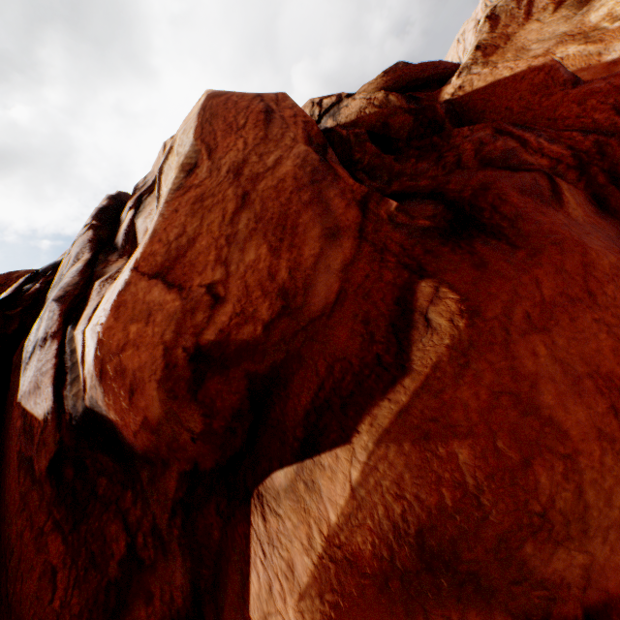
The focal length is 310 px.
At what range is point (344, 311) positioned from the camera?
8.44ft

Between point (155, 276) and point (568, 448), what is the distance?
350cm

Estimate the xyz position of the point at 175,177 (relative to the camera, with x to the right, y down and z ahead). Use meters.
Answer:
(-1.57, -1.55, 3.64)

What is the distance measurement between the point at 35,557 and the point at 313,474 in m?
3.59

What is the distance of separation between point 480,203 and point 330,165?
1614 mm

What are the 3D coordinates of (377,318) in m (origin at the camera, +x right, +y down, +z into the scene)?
(0.51, 0.06, 2.37)

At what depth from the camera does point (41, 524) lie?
3475 millimetres

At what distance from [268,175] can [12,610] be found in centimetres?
569

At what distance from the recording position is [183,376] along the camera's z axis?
2826 millimetres

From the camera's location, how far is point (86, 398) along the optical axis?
3297mm

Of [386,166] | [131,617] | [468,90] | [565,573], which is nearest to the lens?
[565,573]

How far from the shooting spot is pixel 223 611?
2518mm

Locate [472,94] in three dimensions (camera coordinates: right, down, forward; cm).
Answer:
(313, -416, 598)

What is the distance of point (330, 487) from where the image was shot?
2.11 metres

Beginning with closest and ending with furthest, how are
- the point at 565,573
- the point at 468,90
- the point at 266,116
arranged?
the point at 565,573, the point at 266,116, the point at 468,90

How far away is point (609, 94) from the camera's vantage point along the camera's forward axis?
432 centimetres

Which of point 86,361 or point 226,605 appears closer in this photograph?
point 226,605

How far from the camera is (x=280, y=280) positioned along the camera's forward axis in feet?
9.72

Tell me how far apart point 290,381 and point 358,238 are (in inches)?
58.0

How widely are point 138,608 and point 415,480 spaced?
10.4ft

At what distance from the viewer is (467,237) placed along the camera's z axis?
8.22 ft

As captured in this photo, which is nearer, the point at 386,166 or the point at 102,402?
the point at 102,402

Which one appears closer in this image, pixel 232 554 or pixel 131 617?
pixel 232 554
